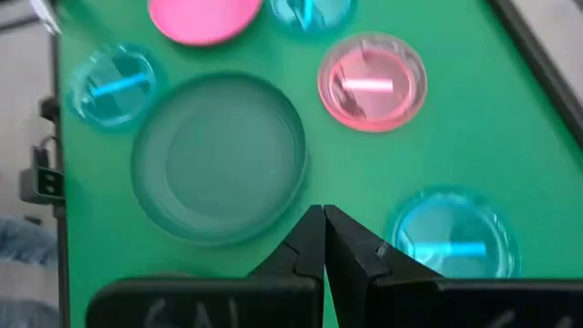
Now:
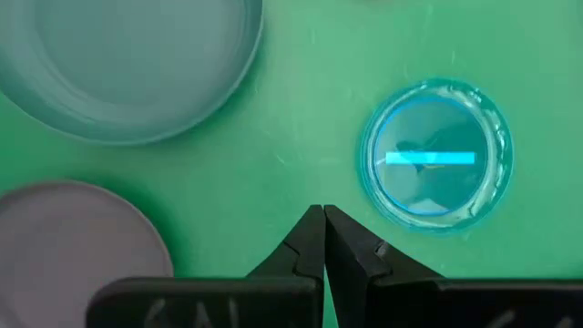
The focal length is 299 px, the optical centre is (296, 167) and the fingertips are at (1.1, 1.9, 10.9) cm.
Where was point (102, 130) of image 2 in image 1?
[197, 234]
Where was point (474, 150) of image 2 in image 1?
[483, 243]
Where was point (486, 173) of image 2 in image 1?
[499, 262]
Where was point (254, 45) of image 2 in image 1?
[302, 171]
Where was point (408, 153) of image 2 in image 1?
[426, 244]
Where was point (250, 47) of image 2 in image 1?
[299, 173]
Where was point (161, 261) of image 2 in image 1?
out of view
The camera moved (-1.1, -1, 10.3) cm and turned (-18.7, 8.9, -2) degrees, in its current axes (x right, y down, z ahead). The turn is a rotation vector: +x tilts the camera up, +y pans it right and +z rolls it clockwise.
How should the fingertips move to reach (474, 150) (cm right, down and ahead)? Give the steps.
In image 1: (483, 243)
Lens distortion: small
Corrected for the turn = (483, 243) rotated by (18.7, -8.9, 2) degrees = (418, 147)
Parallax in x = 418 - 474 = -56 px
Pixels from centre = 418 - 296 = 122 px
Depth = (focal length × move right - pixels from centre × move ahead) / parallax = (299 × (-1.1) - 122 × 10.3) / (-56) = (-328.9 - 1256.6) / (-56) = -1585.5 / (-56) = 28.3 cm
Right of the camera ≈ 17.0 cm
Down from the camera ≈ -1.6 cm
From the fingertips = (right, down, depth) - fingertips = (17.0, -1.6, 28.3) - (1.1, 1.9, 10.9) = (15.9, -3.5, 17.4) cm
Between the fingers? no
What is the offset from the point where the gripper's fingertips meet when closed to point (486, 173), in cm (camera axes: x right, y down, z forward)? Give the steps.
In image 1: (499, 262)
Lens distortion: small
Corrected for the turn = (499, 262) rotated by (18.7, -8.9, 2) degrees = (428, 163)
Parallax in x = 428 - 486 = -58 px
Pixels from centre = 428 - 296 = 132 px
Depth = (focal length × move right - pixels from centre × move ahead) / parallax = (299 × (-1.1) - 132 × 10.3) / (-58) = (-328.9 - 1359.6) / (-58) = -1688.5 / (-58) = 29.1 cm
Right of the camera ≈ 18.8 cm
Down from the camera ≈ 0.6 cm
From the fingertips = (right, down, depth) - fingertips = (18.8, 0.6, 29.1) - (1.1, 1.9, 10.9) = (17.7, -1.3, 18.2) cm
Between the fingers? no
